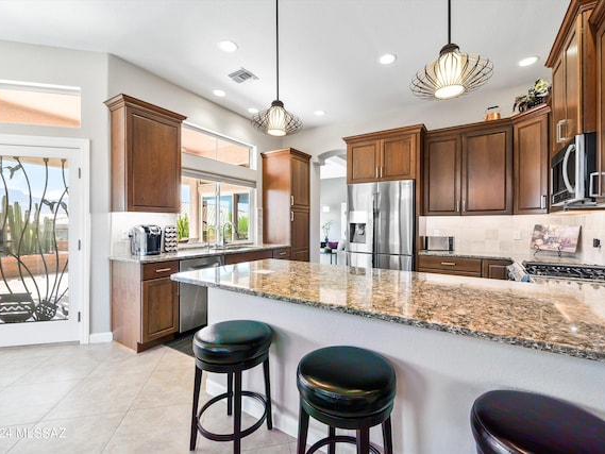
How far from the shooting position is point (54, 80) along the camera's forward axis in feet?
9.91

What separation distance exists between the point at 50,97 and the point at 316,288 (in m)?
3.65

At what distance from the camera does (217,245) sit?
431cm

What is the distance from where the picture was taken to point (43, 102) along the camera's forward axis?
3.08 meters

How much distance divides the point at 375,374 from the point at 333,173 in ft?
30.0

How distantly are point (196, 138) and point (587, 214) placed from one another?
479 centimetres

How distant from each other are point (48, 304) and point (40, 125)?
1842 millimetres

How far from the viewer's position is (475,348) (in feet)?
3.57

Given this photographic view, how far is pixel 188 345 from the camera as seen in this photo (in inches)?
120

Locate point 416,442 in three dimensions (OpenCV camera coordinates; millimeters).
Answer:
(519, 979, 1248)

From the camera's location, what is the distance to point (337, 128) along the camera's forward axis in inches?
196

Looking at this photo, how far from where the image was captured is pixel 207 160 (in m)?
4.14

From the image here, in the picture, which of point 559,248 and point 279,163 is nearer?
point 559,248

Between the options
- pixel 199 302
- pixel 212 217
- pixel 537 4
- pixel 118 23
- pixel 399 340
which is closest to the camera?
pixel 399 340

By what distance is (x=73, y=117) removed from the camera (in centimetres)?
314

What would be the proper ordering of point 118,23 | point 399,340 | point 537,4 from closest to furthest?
1. point 399,340
2. point 537,4
3. point 118,23

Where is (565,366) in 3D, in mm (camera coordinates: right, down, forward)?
(907, 480, 927)

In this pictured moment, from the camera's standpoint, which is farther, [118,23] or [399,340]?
[118,23]

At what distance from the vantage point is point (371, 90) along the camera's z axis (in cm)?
379

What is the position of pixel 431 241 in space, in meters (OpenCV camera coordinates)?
(1.88, 0.22, 4.00)

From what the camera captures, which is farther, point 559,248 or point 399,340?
point 559,248

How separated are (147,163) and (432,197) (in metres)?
3.56

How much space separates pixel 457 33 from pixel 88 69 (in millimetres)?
3783
